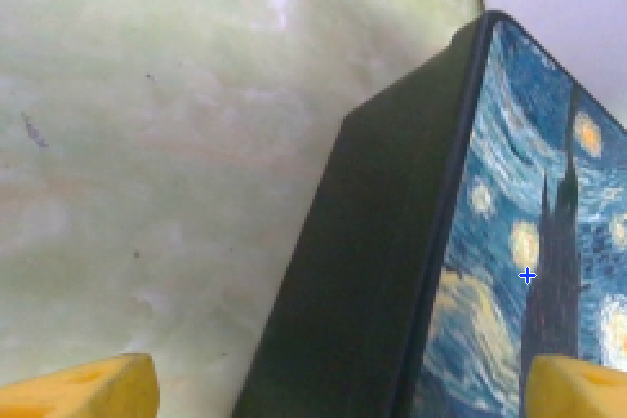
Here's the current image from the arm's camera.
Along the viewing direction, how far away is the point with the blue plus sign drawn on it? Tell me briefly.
About 133 millimetres from the camera.
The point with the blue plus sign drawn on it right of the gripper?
Yes
